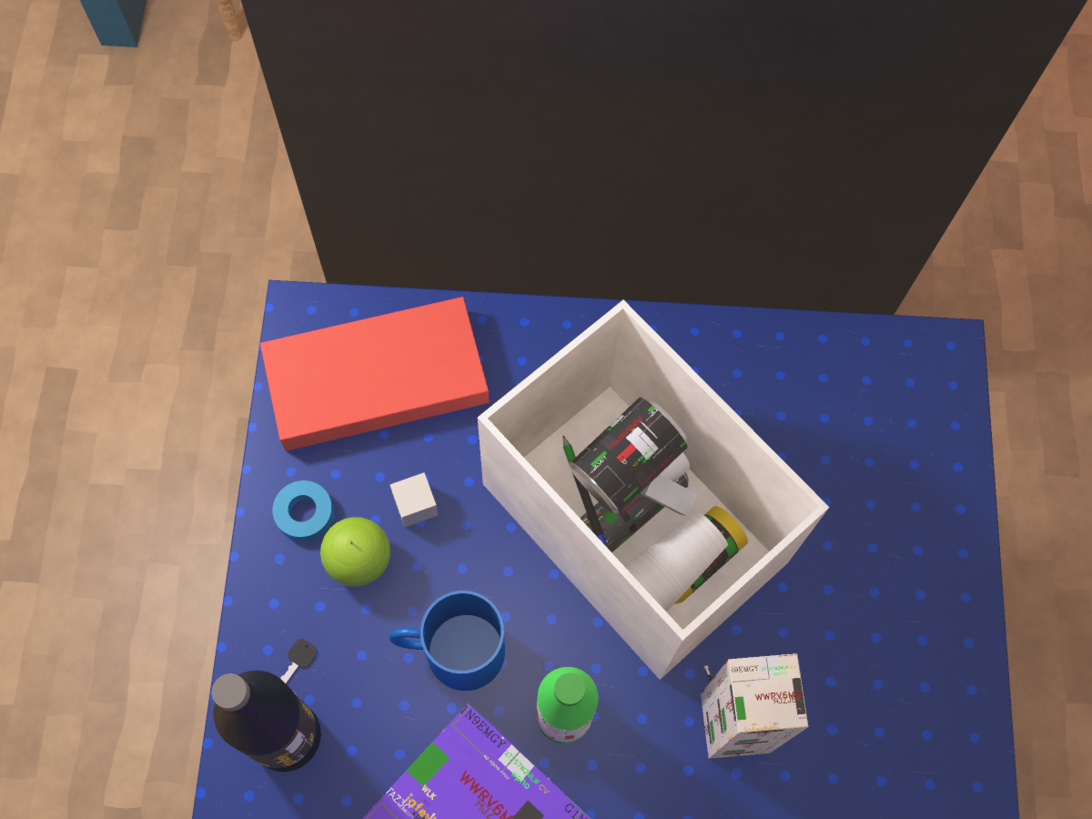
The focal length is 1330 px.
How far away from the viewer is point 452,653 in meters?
1.47

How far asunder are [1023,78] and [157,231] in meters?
1.56

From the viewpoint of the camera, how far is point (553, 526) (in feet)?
4.55

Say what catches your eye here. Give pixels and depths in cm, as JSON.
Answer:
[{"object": "mug", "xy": [459, 640], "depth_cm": 147.5}, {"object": "cube", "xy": [414, 500], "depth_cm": 149.4}]

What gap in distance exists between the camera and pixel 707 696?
1414 mm

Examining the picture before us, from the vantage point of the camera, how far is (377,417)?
1.53 meters

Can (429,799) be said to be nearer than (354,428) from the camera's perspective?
Yes

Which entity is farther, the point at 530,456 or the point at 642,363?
the point at 530,456

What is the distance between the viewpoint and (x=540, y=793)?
1367mm

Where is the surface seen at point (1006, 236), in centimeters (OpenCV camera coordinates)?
(85.4, -32.1, 246.5)

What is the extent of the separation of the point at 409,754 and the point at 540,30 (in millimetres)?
809

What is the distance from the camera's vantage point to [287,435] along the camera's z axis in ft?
4.99

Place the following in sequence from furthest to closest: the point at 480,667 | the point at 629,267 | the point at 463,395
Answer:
the point at 629,267, the point at 463,395, the point at 480,667

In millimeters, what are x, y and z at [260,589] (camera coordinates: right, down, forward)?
(-321, 202, 1496)

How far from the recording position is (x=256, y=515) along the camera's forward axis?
1.53 meters

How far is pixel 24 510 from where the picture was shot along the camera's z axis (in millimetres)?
2242

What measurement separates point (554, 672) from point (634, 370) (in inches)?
13.87

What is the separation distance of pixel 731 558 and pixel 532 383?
0.32m
